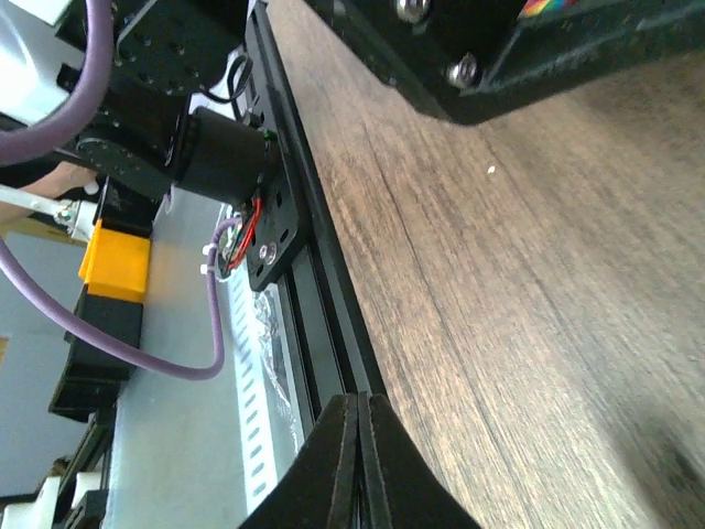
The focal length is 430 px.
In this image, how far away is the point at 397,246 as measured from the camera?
0.204 m

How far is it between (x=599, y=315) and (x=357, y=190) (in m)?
0.148

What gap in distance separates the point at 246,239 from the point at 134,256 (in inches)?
16.33

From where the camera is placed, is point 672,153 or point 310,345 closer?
point 672,153

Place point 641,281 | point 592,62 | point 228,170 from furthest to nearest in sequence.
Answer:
1. point 228,170
2. point 641,281
3. point 592,62

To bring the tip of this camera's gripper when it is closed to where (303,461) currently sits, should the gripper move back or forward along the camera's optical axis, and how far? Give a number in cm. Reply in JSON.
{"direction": "back", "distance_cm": 3.1}

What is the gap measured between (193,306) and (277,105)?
0.699 ft

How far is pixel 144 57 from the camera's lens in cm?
19.0

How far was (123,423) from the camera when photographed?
556 mm

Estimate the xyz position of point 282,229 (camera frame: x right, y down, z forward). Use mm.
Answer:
(-44, -22, 280)

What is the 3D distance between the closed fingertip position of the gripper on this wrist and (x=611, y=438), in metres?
0.072

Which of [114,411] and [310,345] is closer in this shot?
[310,345]

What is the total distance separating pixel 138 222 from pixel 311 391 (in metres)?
0.577

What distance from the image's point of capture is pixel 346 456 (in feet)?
0.228

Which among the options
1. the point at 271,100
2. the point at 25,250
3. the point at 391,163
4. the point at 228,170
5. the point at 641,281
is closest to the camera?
the point at 641,281

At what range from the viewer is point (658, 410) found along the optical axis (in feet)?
0.351

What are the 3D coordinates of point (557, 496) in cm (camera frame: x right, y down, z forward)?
(5.9, 6.6, 12.1)

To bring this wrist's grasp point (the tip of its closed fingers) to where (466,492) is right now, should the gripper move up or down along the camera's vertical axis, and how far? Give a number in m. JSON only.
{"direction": "down", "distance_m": 0.043}

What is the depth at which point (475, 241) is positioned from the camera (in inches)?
6.56

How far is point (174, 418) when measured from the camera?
398 millimetres

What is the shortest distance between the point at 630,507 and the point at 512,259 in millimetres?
78

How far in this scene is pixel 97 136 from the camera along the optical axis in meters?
0.243

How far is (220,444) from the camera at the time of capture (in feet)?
0.994

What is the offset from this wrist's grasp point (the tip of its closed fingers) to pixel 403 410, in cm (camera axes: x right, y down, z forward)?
(2.0, 2.5, 8.1)

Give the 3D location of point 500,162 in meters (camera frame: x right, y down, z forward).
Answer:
(0.058, -0.039, 0.166)

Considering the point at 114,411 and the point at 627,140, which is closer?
the point at 627,140

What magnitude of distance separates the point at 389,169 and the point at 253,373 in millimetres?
162
